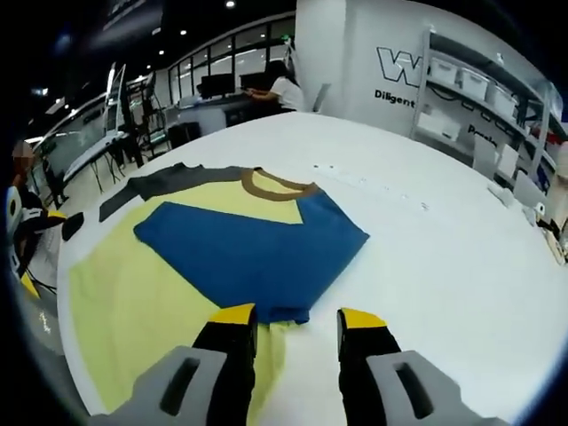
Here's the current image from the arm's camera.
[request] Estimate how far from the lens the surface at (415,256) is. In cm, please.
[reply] approx. 20.3 centimeters
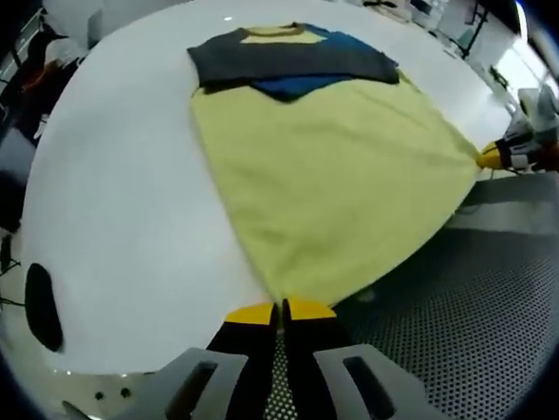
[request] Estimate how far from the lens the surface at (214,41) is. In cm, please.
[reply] approx. 23.7 centimeters
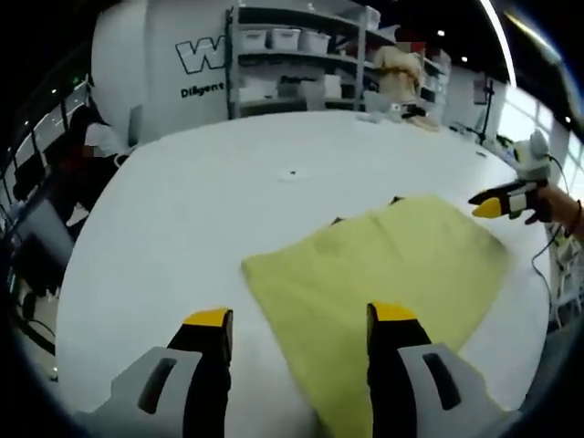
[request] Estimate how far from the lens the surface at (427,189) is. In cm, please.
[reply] approx. 33.6 centimeters
